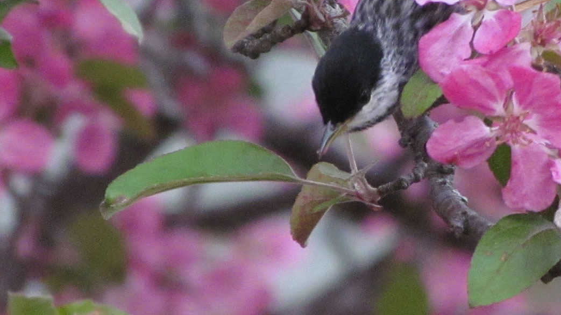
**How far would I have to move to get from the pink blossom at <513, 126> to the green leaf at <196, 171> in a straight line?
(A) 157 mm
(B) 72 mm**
B

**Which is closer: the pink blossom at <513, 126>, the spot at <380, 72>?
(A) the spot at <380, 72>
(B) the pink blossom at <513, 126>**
B

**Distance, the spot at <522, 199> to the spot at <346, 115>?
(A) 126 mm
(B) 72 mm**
A

